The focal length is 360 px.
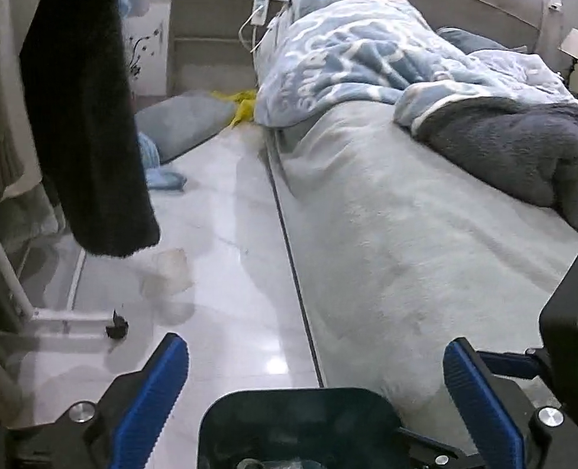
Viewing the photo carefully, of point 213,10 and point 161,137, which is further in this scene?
point 213,10

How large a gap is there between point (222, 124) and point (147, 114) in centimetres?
30.5

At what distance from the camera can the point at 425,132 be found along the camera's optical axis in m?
0.51

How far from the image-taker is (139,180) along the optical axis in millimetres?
439

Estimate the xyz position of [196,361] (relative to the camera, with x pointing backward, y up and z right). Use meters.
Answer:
(-0.679, -0.251, -0.187)

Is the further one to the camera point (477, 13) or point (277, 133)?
point (477, 13)

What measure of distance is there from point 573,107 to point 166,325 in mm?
920

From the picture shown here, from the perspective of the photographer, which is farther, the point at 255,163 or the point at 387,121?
the point at 255,163

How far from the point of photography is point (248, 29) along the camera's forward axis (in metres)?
1.36

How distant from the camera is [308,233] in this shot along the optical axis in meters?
0.71

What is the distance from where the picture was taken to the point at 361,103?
65.5 centimetres

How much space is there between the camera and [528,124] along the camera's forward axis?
1.372 ft

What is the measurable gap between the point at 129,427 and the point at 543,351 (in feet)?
0.81

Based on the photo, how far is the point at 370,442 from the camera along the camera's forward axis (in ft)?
1.41

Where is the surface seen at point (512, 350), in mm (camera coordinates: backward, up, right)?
(-263, -102, 194)

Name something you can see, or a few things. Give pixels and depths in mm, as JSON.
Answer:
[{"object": "bed", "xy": [405, 228], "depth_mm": 416}, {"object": "dark teal trash bin", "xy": [378, 411], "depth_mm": 385}]

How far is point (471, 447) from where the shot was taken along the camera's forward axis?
0.24 meters

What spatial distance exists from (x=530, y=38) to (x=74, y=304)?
2.47m
